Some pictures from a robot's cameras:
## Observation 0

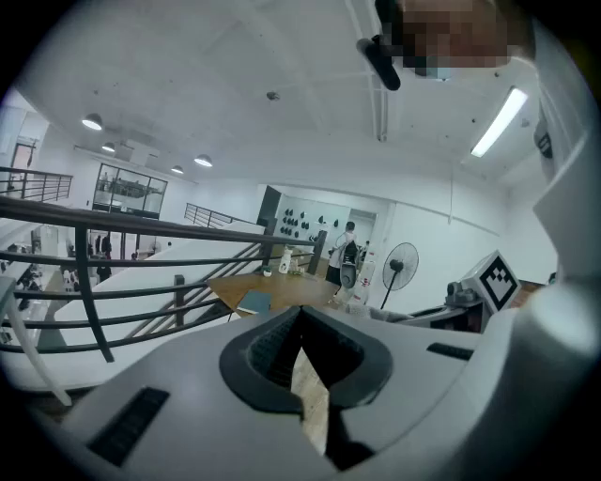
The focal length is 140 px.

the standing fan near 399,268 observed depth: 1.99 meters
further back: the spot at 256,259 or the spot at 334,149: the spot at 334,149
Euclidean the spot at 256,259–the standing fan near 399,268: 2.16 meters
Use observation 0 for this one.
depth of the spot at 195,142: 3.29 meters
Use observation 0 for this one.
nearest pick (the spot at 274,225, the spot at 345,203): the spot at 274,225
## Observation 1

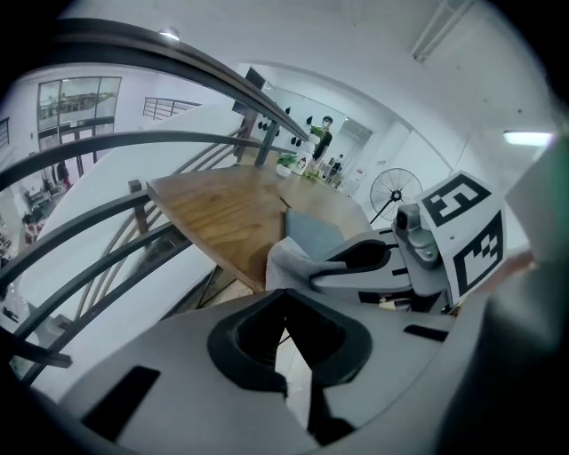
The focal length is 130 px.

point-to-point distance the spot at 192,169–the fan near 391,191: 3.17 meters
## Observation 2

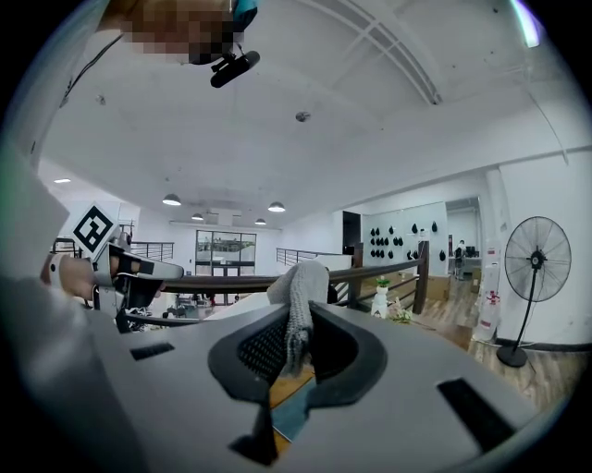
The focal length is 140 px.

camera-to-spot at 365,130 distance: 2.51 meters
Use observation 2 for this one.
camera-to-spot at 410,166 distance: 1.84 meters
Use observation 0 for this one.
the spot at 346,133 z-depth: 2.77 meters
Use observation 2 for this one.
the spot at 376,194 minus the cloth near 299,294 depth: 2.38 meters
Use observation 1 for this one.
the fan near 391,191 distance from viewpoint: 1.70 meters
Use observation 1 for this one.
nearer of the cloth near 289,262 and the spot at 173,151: the cloth near 289,262
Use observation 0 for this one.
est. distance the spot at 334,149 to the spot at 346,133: 0.52 meters
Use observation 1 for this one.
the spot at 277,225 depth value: 0.26 meters
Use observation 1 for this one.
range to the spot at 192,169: 1.87 meters
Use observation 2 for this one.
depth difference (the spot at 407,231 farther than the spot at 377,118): 1.42 meters
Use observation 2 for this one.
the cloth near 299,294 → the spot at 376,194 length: 2.93 meters
